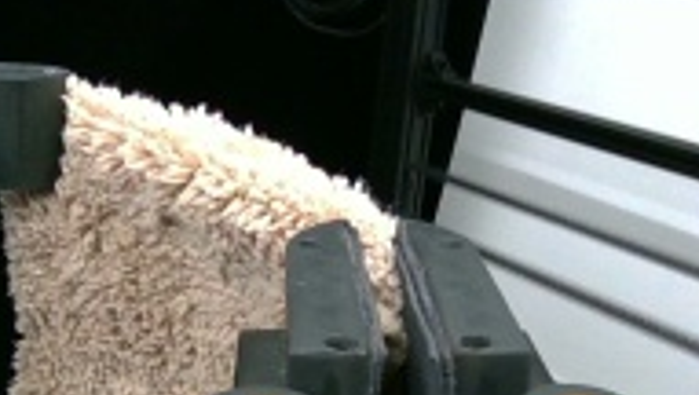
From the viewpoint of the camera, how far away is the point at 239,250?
137mm

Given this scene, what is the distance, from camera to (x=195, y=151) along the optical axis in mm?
153

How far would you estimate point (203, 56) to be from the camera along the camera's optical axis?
1399 mm

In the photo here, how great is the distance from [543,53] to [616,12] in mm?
165

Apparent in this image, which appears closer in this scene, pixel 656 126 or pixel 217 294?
pixel 217 294

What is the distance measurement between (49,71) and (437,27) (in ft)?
4.16

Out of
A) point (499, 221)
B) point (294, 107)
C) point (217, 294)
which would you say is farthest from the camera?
point (499, 221)

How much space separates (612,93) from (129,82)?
2.777 ft

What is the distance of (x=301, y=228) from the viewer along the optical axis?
0.12 metres

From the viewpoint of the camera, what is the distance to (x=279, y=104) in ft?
5.06

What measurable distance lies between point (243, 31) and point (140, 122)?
1304 millimetres

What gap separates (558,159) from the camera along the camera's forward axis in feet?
5.21

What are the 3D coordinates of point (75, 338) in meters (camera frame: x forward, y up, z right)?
(0.175, -0.032, -0.062)

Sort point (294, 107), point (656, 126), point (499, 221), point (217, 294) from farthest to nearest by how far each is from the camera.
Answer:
point (499, 221) → point (294, 107) → point (656, 126) → point (217, 294)

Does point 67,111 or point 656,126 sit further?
point 656,126

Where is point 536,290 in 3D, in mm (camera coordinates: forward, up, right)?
(1669, -196, 384)

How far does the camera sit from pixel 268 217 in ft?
0.41

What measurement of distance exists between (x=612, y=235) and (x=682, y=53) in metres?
0.35

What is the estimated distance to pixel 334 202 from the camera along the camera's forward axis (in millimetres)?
120

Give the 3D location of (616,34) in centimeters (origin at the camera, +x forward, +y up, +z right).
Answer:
(143.5, 28.3, 46.5)

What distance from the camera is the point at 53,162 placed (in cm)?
16.4

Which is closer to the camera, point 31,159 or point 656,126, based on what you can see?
point 31,159
